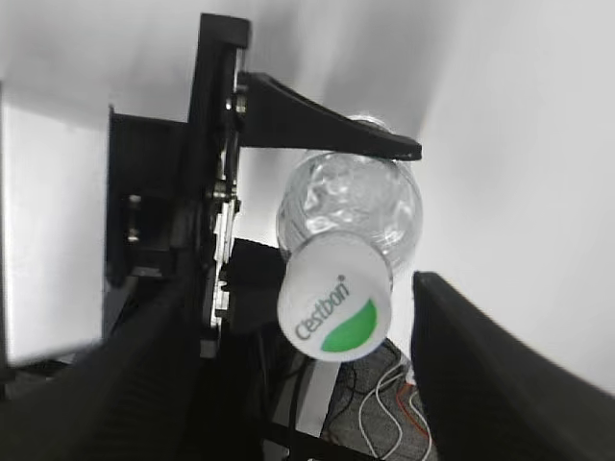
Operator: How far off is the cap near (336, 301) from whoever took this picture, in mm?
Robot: Approx. 122mm
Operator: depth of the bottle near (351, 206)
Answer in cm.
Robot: Approx. 17.9cm
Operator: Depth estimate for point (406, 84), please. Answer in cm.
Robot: Approx. 26.9cm
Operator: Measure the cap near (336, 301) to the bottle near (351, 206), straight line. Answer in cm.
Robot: Approx. 6.3cm
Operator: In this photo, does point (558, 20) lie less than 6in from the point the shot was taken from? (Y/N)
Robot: N
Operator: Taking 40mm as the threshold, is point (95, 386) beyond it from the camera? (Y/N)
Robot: Y
